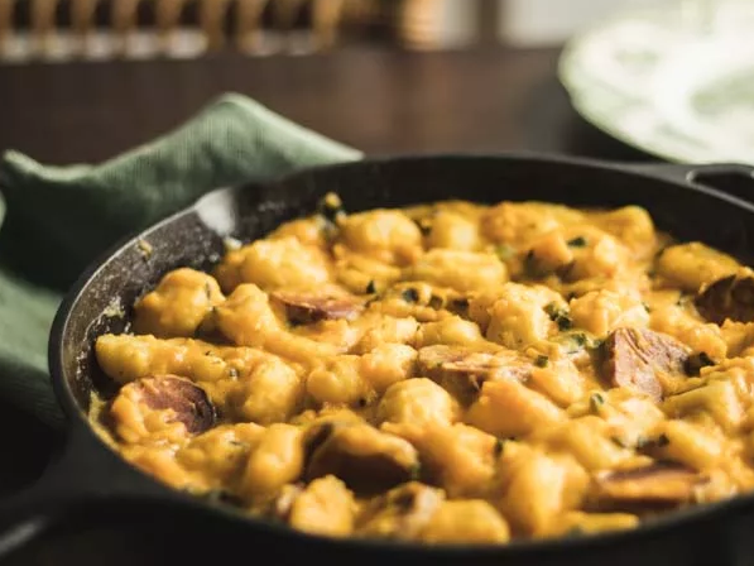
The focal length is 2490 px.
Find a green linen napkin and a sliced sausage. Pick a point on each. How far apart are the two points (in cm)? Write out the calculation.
Green linen napkin: at (90, 222), depth ≈ 100.1 cm
Sliced sausage: at (644, 489), depth ≈ 74.3 cm
Gap in the image plane ≈ 21.4 cm
Depth gap = 100.1 - 74.3 = 25.8 cm
Straight-line distance = √(gap in the image plane² + depth gap²) = √(21.4² + 25.8²) = 33.5 cm
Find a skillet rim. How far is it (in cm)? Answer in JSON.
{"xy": [520, 545], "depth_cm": 68.5}
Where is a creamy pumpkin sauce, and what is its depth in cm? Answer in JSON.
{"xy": [470, 377], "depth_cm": 81.7}
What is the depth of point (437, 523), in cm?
73.1
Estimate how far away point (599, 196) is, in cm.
96.1
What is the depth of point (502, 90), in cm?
122.1
